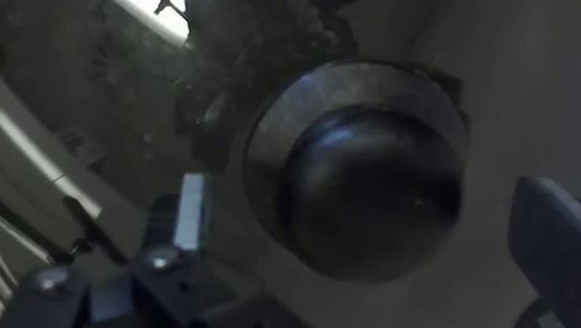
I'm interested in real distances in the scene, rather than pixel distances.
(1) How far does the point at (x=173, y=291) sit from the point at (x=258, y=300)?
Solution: Estimated: 1.7 centimeters.
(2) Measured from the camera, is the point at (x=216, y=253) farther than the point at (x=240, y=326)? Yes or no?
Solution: yes
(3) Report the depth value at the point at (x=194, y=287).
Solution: Maybe 11.1 centimeters.
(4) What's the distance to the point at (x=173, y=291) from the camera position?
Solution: The camera is 11.0 centimeters from the point at (x=173, y=291).
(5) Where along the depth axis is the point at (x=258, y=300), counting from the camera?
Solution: I'd estimate 10.1 centimeters.
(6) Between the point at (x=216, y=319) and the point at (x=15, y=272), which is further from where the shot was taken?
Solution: Probably the point at (x=15, y=272).
